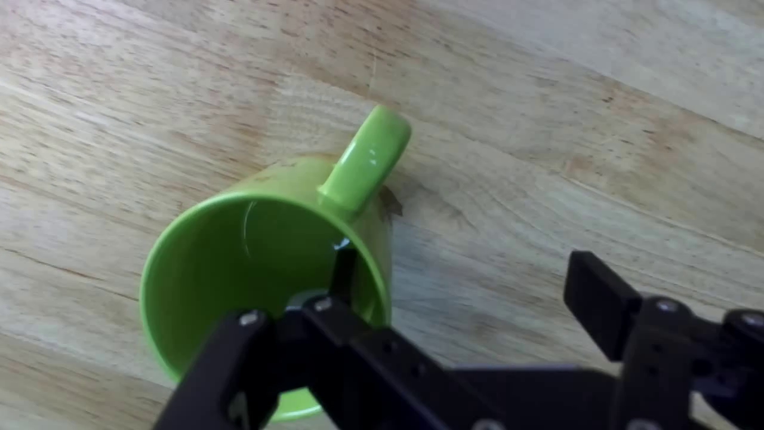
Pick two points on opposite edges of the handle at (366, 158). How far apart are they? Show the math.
Physical span ~ 1.7 cm
Edge pixels: (347, 146), (388, 174)
Apparent span = sqrt((388 - 347)**2 + (174 - 146)**2) = 50 px
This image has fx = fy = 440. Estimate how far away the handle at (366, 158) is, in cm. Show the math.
Distance from the camera = focal length * physical span / apparent span = 440 * 1.7 / 50 = 15.0 cm
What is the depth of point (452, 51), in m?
0.21
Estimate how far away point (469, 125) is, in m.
0.22
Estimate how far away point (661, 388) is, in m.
0.08
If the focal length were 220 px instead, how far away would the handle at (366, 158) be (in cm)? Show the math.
Distance from the camera = focal length * physical span / apparent span = 220 * 1.7 / 50 = 7.5 cm
